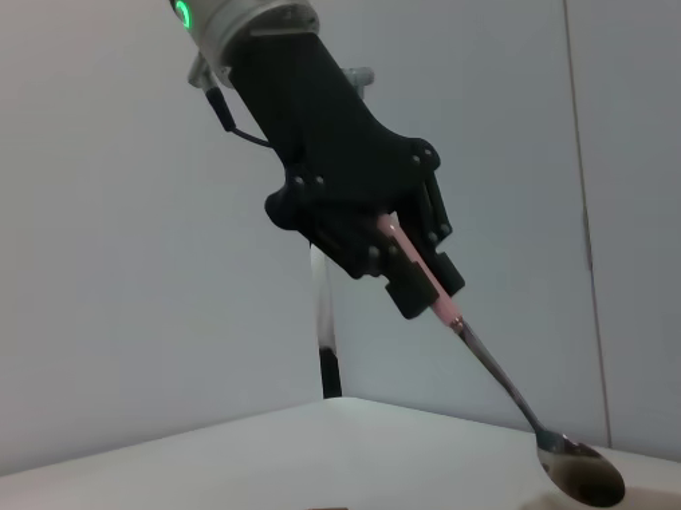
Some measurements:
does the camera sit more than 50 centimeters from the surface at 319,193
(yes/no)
No
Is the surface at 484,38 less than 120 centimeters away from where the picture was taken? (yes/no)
Yes
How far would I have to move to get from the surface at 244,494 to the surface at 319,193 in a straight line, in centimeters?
Roughly 38.0 centimeters in a straight line.
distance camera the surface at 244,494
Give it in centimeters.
Roughly 64.7 centimeters from the viewpoint.
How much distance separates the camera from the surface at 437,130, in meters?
I'd estimate 0.815 meters.
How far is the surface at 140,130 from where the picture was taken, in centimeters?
Around 87.2 centimeters.
